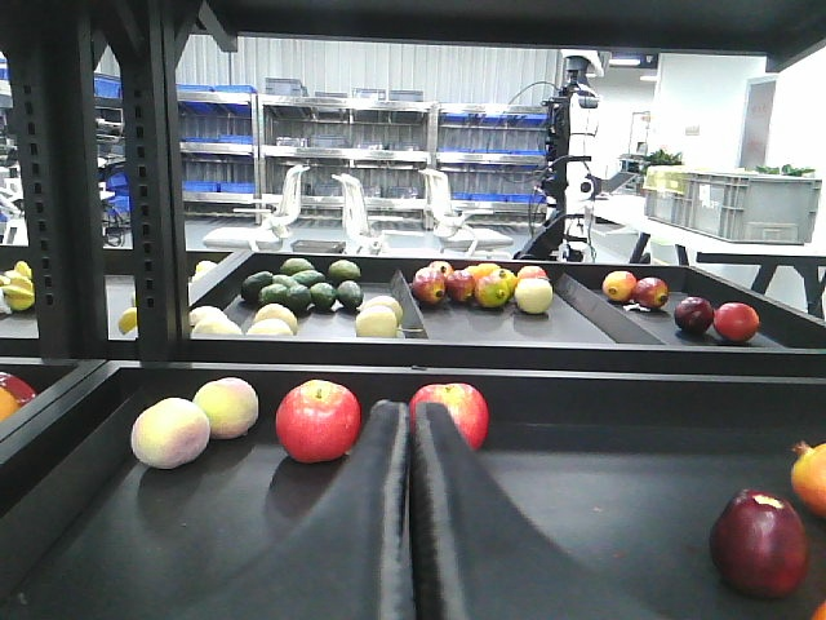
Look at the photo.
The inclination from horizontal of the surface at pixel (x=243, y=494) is 0°.
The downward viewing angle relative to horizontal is 17°.
